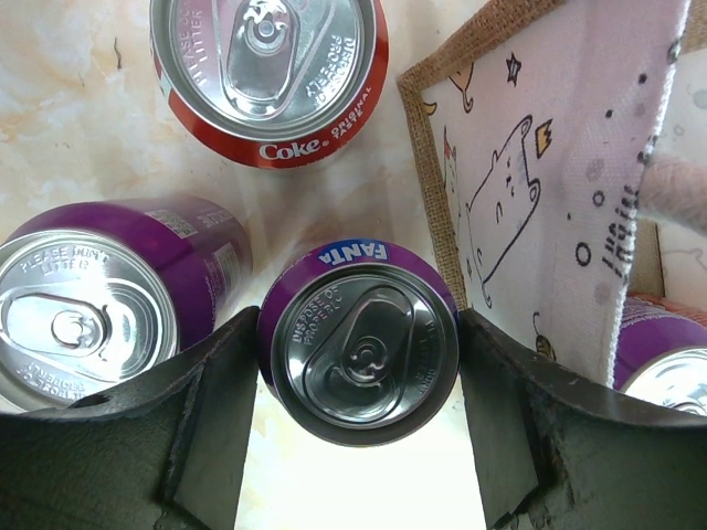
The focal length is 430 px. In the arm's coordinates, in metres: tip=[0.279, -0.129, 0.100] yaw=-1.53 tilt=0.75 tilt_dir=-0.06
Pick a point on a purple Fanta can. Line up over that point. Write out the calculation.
Purple Fanta can: at (359, 342)
Spot straight below the gripper: (361, 321)
Offset right in the picture ≈ -0.002 m
Offset up in the picture ≈ 0.001 m
Picture right, in the arm's axes = (cos(yaw), sin(yaw)) = (cos(-1.53), sin(-1.53)) = (0.041, -0.999)
Picture up, in the arm's axes = (-sin(yaw), cos(yaw)) = (0.999, 0.041)
Move = offset right × picture right + offset up × picture up = -0.002 × (0.041, -0.999) + 0.001 × (0.999, 0.041) = (0.001, 0.002) m
Goal = tip + move = (0.279, -0.129) + (0.001, 0.002) = (0.280, -0.127) m
Length of the move = √(0.001² + 0.002²) = 0.002 m
Already lined up (within 0.02 m)? 0.002 < 0.02, so yes
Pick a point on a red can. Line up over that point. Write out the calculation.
Red can: at (273, 82)
Spot straight below the gripper: (361, 321)
Offset right in the picture ≈ -0.023 m
Offset up in the picture ≈ 0.070 m
Picture right, in the arm's axes = (cos(yaw), sin(yaw)) = (cos(-1.53), sin(-1.53)) = (0.041, -0.999)
Picture up, in the arm's axes = (-sin(yaw), cos(yaw)) = (0.999, 0.041)
Move = offset right × picture right + offset up × picture up = -0.023 × (0.041, -0.999) + 0.070 × (0.999, 0.041) = (0.069, 0.026) m
Goal = tip + move = (0.279, -0.129) + (0.069, 0.026) = (0.348, -0.103) m
Length of the move = √(0.069² + 0.026²) = 0.074 m
Already lined up (within 0.02 m)? 0.074 ≥ 0.02, so no
